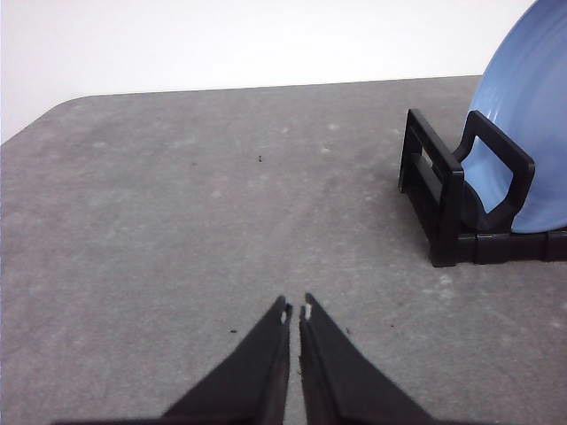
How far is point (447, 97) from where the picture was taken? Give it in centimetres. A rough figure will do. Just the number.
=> 61
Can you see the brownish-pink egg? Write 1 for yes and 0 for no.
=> 0
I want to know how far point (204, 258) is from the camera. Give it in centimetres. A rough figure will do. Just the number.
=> 32
